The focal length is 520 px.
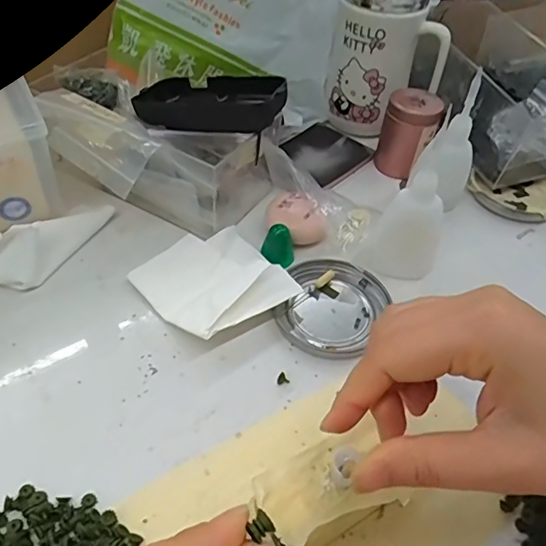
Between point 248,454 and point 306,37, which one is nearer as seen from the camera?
point 248,454

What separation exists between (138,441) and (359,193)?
0.273m

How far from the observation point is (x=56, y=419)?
0.286 meters

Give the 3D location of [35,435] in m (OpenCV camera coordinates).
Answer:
(-0.128, 0.088, 0.279)

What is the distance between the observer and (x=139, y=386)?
0.992 feet

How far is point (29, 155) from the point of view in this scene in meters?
0.345

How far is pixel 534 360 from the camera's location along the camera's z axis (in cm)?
18.2

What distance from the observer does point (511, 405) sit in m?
0.185

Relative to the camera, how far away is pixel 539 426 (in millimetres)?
181

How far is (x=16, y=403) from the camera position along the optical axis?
0.290 metres

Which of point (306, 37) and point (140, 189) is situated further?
point (306, 37)

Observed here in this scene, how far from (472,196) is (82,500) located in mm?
369

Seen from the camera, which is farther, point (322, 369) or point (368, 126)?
point (368, 126)

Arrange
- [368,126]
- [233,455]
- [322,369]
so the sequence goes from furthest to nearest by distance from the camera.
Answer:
[368,126] > [322,369] > [233,455]

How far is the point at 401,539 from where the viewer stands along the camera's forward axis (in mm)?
254

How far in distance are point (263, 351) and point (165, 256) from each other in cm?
10.1

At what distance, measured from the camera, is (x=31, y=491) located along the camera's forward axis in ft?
0.841

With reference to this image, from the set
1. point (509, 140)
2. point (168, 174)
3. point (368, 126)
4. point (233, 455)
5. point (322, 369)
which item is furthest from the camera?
point (368, 126)

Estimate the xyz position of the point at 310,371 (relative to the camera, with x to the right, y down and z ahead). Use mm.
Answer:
(23, 61, 316)

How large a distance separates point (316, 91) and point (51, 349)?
0.340 m

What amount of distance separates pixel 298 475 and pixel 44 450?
0.137 meters

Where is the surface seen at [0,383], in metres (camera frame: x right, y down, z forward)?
(-0.157, 0.064, 0.298)

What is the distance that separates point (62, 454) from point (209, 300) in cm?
11.8
